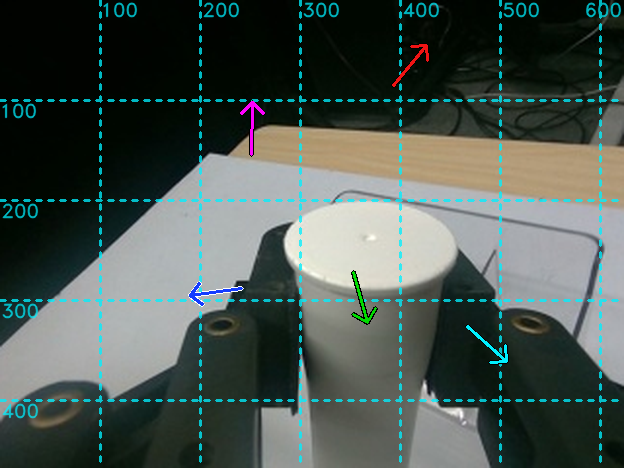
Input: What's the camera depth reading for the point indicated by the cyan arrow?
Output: about 2.6in
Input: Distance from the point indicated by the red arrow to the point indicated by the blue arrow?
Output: about 63.6in
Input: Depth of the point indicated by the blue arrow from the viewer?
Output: about 14.7in
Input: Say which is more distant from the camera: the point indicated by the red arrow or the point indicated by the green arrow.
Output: the point indicated by the red arrow
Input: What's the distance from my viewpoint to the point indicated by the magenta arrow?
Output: about 57.2in
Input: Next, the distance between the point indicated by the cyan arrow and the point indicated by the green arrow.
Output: about 0.9in
